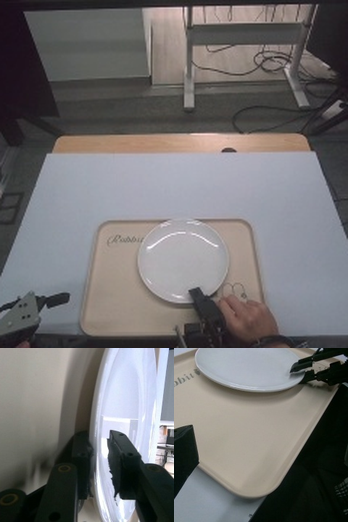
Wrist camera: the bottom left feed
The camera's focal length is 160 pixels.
range to the spot at pixel (79, 361) - 101 mm.
d(the spot at pixel (69, 437), the spot at pixel (20, 413)) - 29 mm.
distance the spot at pixel (73, 386) to the spot at pixel (79, 361) - 17 mm.
farther from lens, the spot at pixel (73, 386) or the spot at pixel (20, 413) - The spot at pixel (73, 386).
depth of the spot at pixel (10, 385) - 63 mm.
more distant: the spot at pixel (36, 392) or the spot at pixel (81, 427) - The spot at pixel (81, 427).
